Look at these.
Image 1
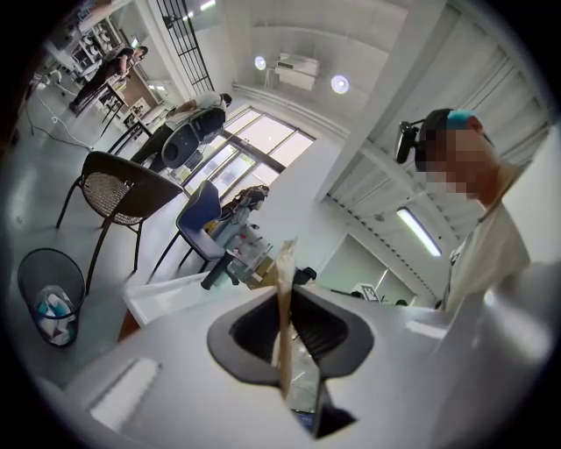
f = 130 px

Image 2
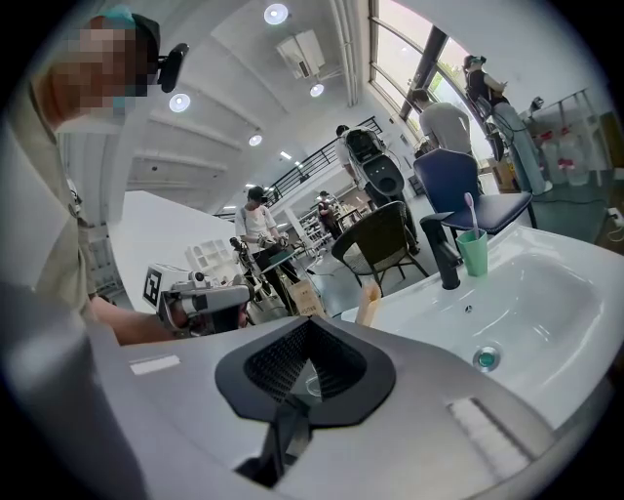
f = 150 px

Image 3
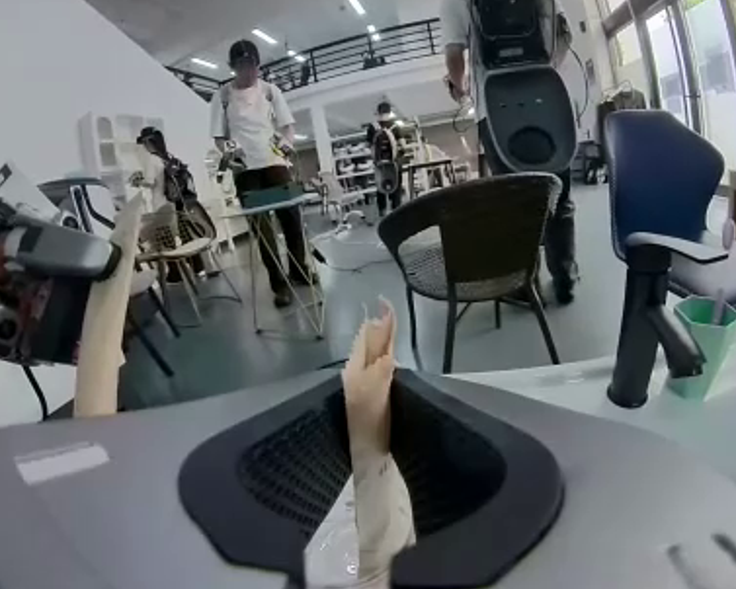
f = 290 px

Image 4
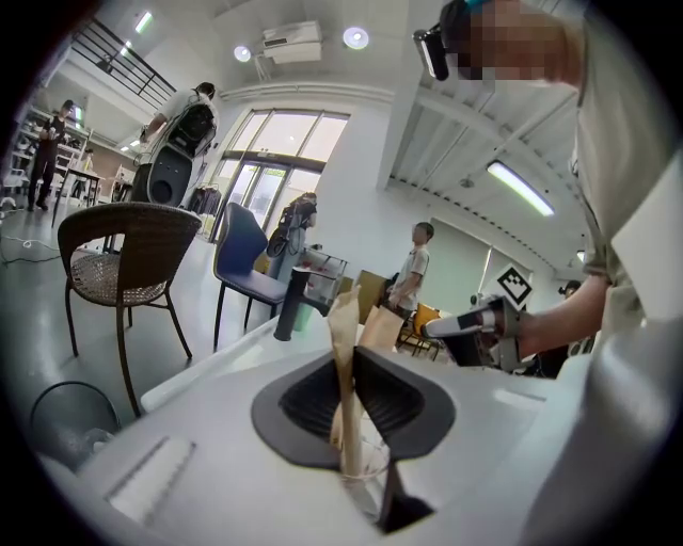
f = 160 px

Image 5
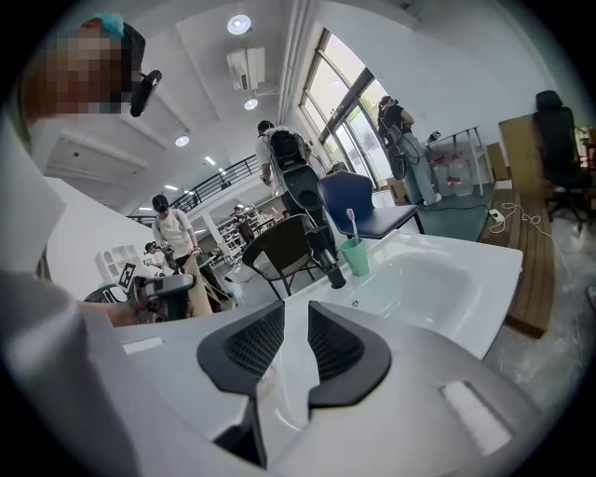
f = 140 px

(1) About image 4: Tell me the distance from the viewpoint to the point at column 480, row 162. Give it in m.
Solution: About 1.52 meters.
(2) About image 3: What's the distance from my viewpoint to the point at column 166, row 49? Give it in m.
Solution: The depth is 4.76 meters.
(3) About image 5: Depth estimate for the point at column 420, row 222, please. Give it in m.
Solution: Approximately 0.69 meters.
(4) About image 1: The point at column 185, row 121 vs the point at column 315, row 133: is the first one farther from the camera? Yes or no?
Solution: no
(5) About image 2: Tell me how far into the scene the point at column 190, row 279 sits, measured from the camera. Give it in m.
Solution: The camera is 0.21 meters from the point at column 190, row 279.
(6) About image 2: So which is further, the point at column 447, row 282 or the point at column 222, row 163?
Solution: The point at column 222, row 163 is deeper.
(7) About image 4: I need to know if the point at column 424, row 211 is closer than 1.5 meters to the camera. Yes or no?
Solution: no
